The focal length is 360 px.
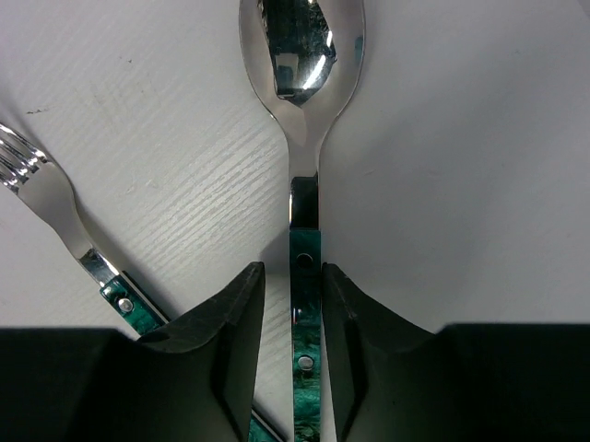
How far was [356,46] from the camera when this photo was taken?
4.95 inches

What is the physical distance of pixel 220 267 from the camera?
6.19 inches

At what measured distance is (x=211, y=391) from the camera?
0.191ft

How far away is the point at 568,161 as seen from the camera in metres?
0.14

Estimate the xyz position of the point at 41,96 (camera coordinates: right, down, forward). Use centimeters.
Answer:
(-10.2, -5.1, 14.7)

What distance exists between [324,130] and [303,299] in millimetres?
66

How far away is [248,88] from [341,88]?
3.6 cm

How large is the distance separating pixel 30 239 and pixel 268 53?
0.440 feet

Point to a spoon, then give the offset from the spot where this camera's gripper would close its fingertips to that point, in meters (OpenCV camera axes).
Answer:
(304, 231), offset (0.005, -0.016, -0.012)

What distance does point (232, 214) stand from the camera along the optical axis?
0.15 m

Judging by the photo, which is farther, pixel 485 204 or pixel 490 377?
pixel 485 204

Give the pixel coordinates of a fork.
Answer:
(55, 212)

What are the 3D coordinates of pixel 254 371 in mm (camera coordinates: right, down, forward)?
(-12, 49, 117)

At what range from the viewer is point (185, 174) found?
14.9 cm

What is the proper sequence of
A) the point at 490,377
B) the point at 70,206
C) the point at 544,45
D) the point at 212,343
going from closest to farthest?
the point at 490,377, the point at 212,343, the point at 544,45, the point at 70,206

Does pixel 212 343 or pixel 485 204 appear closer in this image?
pixel 212 343

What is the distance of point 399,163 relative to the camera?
141mm

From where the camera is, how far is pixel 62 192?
15.3cm

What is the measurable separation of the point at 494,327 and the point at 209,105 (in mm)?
132
